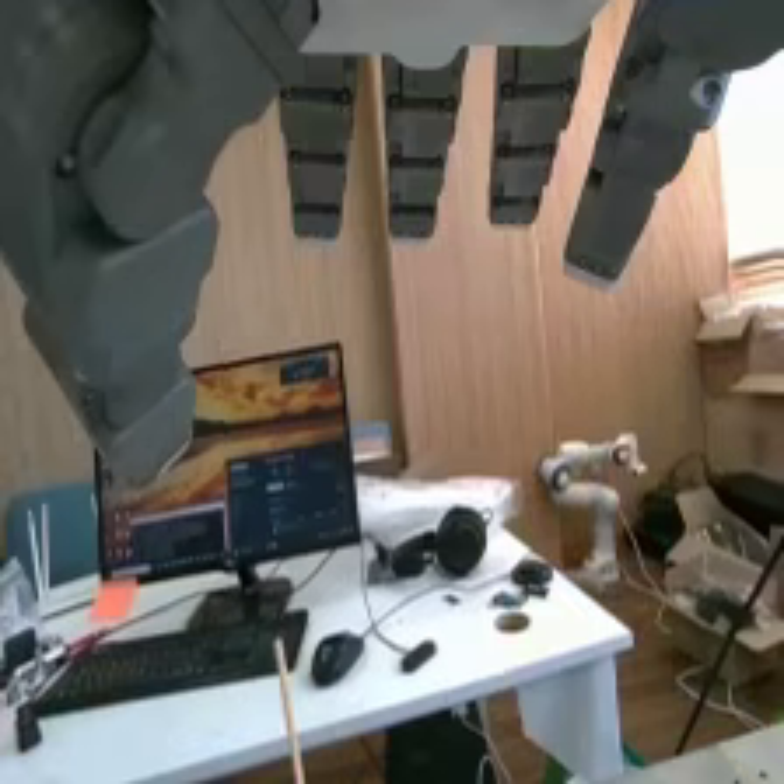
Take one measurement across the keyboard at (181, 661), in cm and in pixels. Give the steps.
True span ~ 41.9 cm
Edges: (53, 684), (297, 641)
Span in the image = sqrt((297 - 53)**2 + (684 - 641)**2) = 248 px
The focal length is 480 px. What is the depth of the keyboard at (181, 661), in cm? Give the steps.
Depth = focal length * true span / span in the image = 480 * 41.9 / 248 = 81.1 cm
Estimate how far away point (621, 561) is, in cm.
267.6
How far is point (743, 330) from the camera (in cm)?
255.1
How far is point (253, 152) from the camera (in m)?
2.556
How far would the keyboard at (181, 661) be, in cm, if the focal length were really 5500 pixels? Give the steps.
Depth = focal length * true span / span in the image = 5500 * 41.9 / 248 = 929.2 cm
